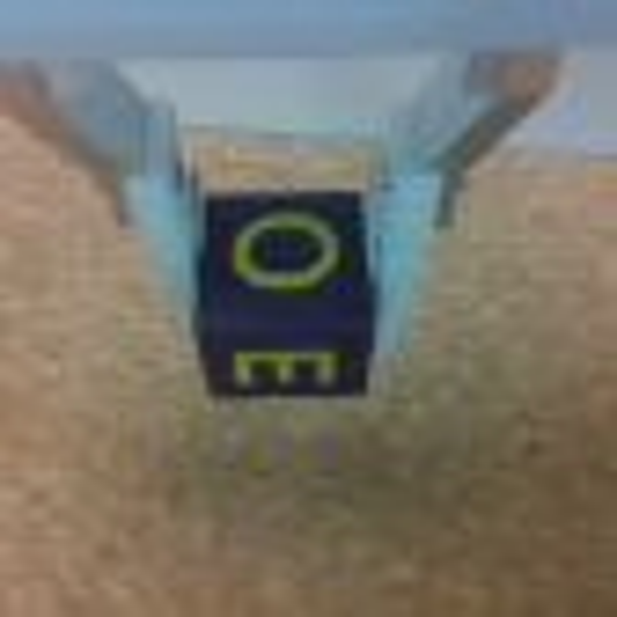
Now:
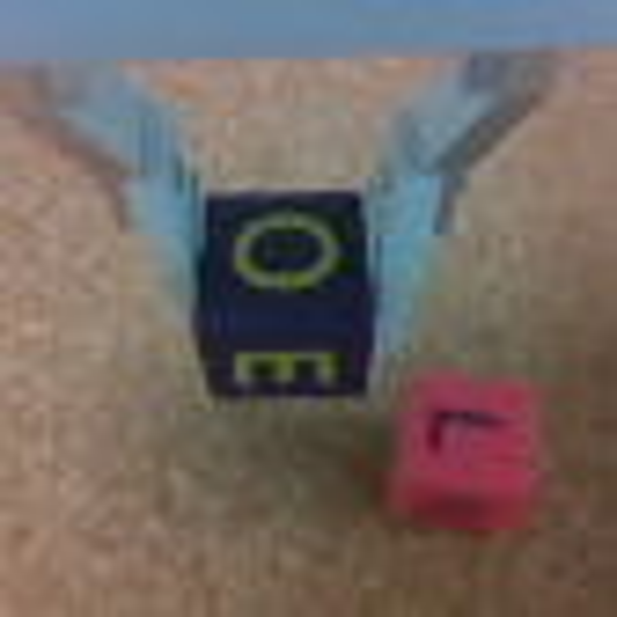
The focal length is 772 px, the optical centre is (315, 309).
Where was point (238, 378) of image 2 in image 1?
moved
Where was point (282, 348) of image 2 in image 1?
moved
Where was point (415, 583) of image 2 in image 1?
out of view
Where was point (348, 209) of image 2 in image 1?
moved
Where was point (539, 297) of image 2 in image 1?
out of view
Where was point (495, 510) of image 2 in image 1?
out of view
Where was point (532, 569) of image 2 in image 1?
out of view
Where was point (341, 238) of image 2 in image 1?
moved
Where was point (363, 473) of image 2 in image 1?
out of view
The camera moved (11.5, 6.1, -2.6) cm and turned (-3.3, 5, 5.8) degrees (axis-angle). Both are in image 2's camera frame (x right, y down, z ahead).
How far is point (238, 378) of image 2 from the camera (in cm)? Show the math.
Same point in image 1: it moved, so can't triangulate
Estimated depth ≈ 17.9 cm
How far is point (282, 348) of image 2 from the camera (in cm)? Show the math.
Same point in image 1: it moved, so can't triangulate
Estimated depth ≈ 16.6 cm
